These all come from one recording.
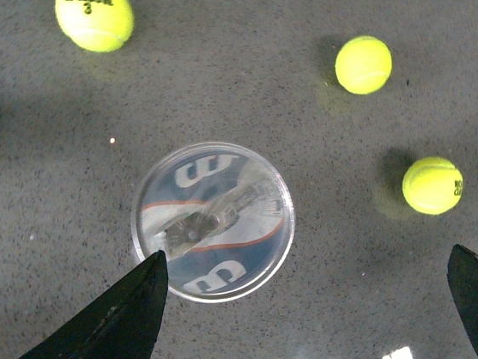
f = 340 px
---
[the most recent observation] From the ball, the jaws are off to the right as seen in the photo.
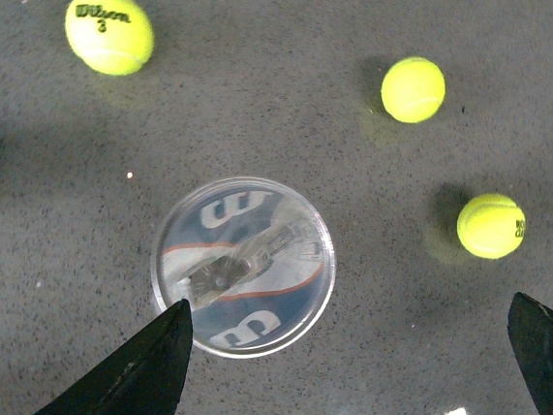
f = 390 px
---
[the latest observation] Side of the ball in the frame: left.
